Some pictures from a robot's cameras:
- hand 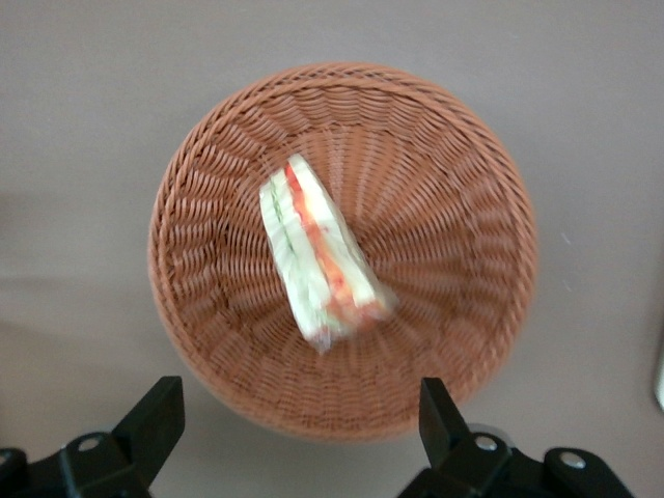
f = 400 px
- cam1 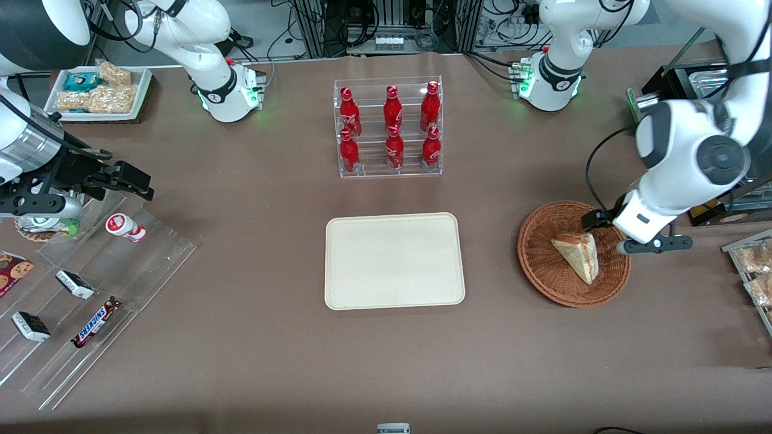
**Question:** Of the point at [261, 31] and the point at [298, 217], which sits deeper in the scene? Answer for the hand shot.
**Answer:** The point at [261, 31]

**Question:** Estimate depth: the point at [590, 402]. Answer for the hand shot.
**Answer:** 37.7 cm

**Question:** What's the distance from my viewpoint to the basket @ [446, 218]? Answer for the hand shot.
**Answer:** 33.2 cm

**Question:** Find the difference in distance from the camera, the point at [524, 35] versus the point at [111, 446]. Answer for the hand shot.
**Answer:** 20.6 cm

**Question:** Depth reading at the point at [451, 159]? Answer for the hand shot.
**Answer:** 30.8 cm

